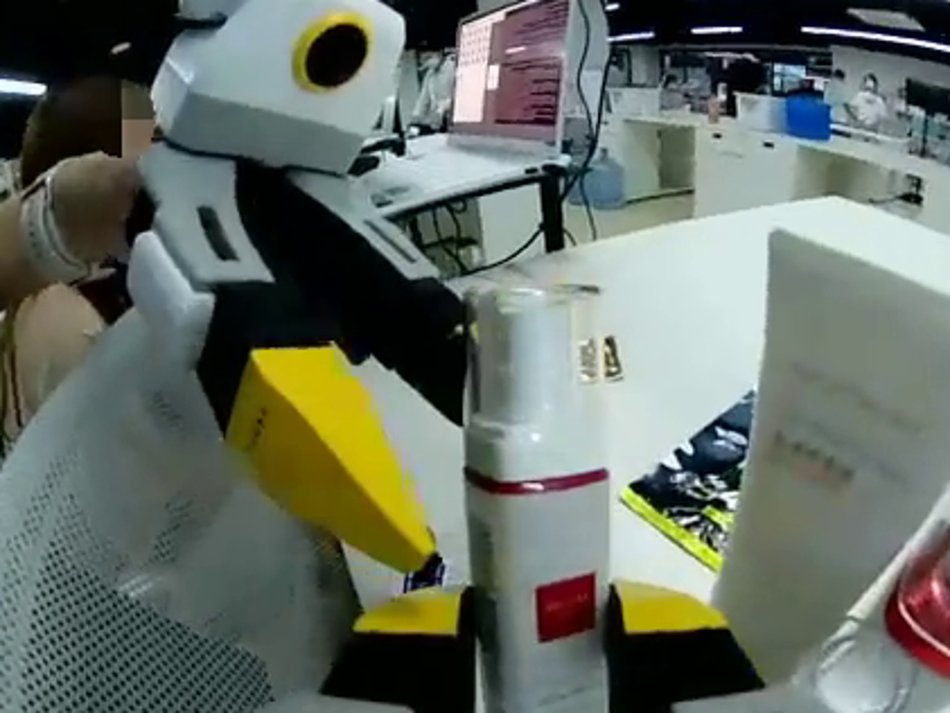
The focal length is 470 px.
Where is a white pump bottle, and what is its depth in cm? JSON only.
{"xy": [533, 513], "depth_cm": 9.1}
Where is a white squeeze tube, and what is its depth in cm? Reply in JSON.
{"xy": [856, 445], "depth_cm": 8.4}
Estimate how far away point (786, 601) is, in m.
0.109
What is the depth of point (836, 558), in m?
0.093
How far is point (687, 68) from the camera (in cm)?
435.4
